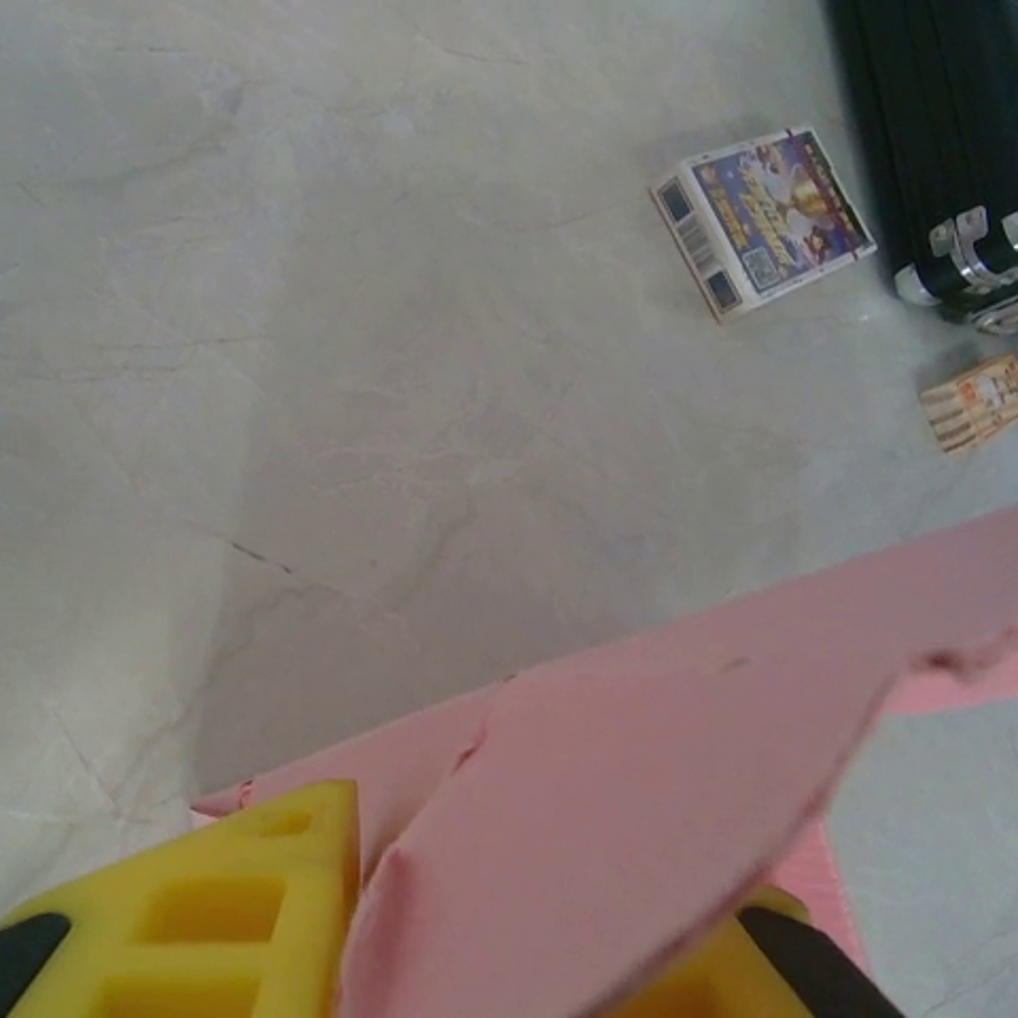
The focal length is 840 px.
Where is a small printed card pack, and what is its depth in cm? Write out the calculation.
Location: (764, 219)
Edge pixels: (728, 149), (797, 288)
Size in the image = sqrt((797 - 728)^2 + (288 - 149)^2) = 155 px
True size: about 5.9 cm
Depth = focal length * true size / size in the image = 840 * 5.9 / 155 = 32.0 cm
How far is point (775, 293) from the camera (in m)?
0.30
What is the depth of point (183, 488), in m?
0.21
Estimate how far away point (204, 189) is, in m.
0.23
